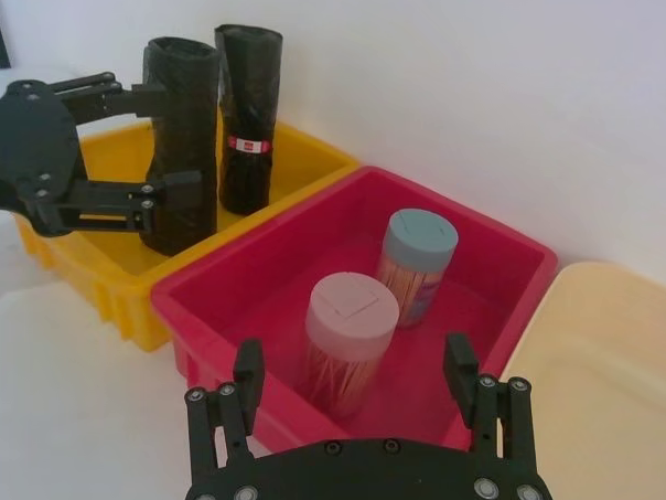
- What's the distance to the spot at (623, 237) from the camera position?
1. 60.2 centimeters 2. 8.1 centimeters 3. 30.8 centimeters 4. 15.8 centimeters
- 3
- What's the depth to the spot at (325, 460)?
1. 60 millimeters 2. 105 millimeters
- 2
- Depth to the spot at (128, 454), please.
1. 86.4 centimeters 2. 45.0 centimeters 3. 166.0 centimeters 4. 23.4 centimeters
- 4
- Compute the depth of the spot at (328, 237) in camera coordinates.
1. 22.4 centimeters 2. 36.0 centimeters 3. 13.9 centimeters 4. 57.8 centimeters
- 2
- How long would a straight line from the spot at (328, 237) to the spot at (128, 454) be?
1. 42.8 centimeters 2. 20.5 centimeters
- 2
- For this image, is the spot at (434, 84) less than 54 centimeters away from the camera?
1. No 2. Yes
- 2
